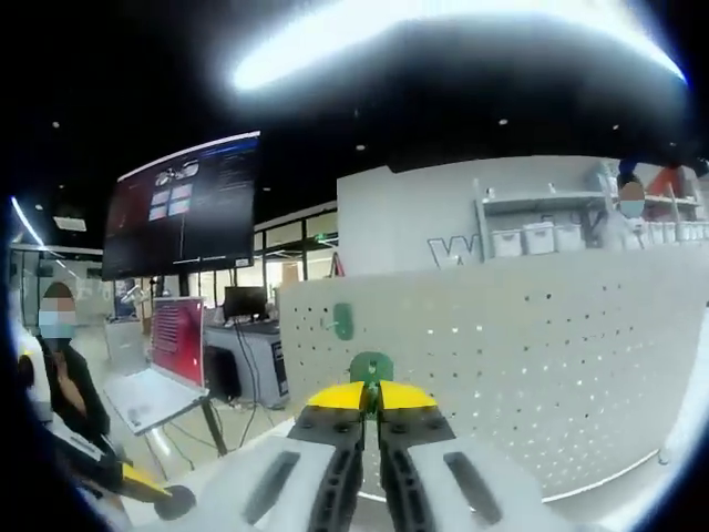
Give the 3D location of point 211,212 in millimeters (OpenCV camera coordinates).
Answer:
(-368, -140, 444)

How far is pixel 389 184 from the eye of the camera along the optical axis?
284.5 cm

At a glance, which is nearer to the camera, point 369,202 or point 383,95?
point 383,95

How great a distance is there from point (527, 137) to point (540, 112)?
46.2 centimetres

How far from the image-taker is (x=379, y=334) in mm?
259

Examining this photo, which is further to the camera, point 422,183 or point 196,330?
point 422,183

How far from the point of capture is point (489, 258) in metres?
1.875

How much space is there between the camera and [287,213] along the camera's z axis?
4.113 m

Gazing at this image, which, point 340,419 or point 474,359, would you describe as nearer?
point 340,419

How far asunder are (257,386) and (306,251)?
2.607m

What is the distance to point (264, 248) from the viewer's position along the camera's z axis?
14.779ft

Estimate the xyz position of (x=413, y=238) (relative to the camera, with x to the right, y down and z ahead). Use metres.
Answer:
(0.545, -0.405, 2.780)

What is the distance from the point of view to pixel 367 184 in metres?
2.939

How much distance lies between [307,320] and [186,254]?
0.384 m

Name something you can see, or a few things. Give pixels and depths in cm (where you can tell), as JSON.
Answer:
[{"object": "plate", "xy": [532, 355], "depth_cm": 18.8}, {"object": "green hook assembly", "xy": [372, 366], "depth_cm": 12.9}, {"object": "large wall screen", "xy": [183, 206], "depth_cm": 43.2}, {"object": "person", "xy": [60, 382]}, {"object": "laptop", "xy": [167, 370]}]

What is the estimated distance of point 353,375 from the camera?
0.124m

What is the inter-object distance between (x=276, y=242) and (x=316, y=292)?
4.517 meters

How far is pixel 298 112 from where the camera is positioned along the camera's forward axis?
190.5 centimetres
